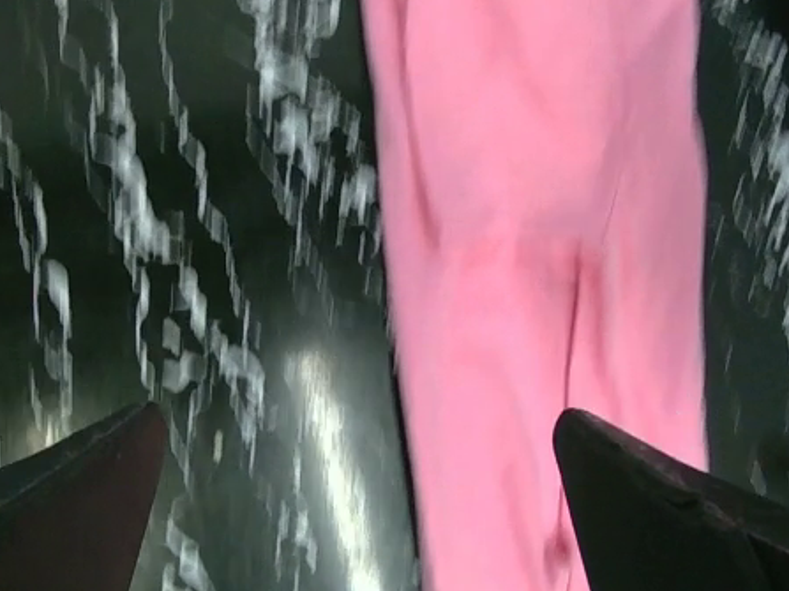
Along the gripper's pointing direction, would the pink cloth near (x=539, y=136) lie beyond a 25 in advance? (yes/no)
No

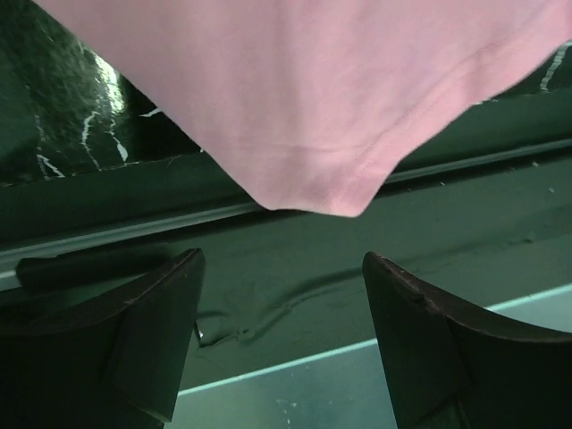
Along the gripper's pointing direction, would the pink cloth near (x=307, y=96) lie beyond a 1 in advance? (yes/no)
Yes

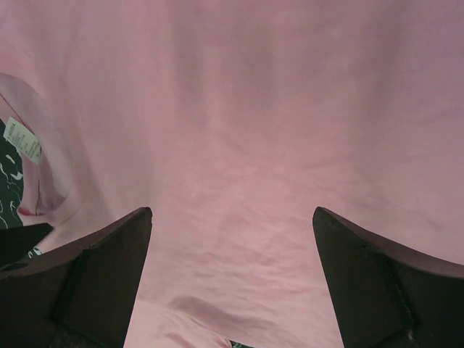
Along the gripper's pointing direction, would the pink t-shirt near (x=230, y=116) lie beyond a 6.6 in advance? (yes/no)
No

